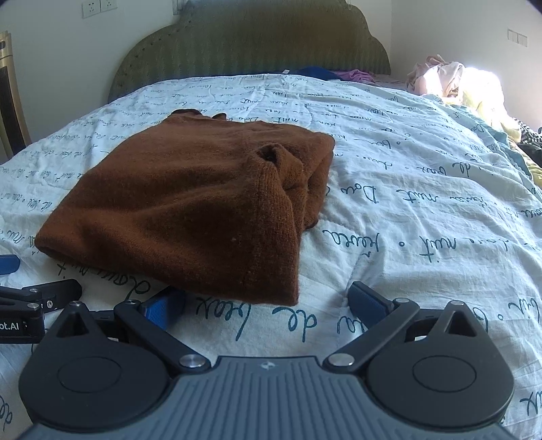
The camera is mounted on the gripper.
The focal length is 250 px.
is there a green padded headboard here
Yes
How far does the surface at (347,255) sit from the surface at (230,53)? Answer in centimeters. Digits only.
134.5
